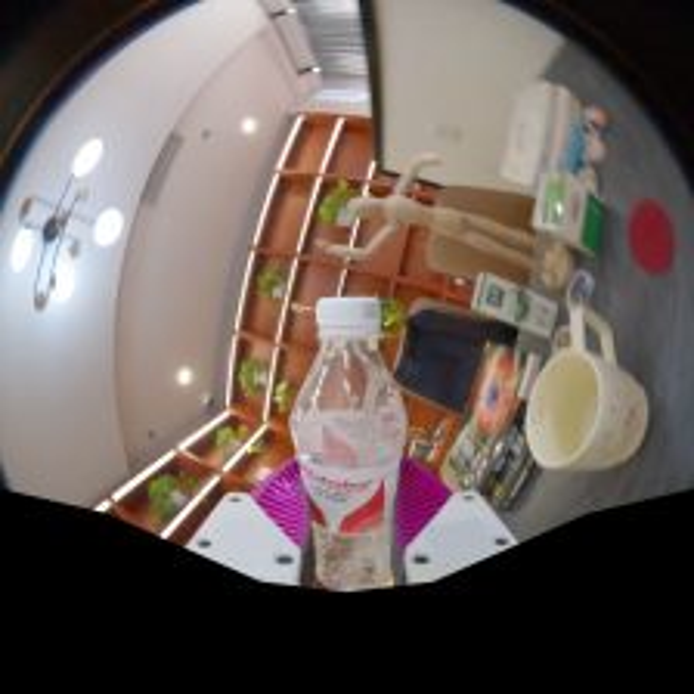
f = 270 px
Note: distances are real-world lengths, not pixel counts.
* **distance from the point at column 407, row 271 to the point at column 522, row 447:** 2.13 meters
* **the point at column 246, row 227 camera range:** 2.25 meters
* **the point at column 206, row 472 distance from viewpoint:** 1.71 meters
* **measured distance the point at column 206, row 472 to the point at column 150, row 209:** 1.90 meters
* **d(the point at column 503, row 354, the point at column 342, row 125):** 2.74 meters
* **the point at column 407, row 271 distance to camera:** 2.25 meters
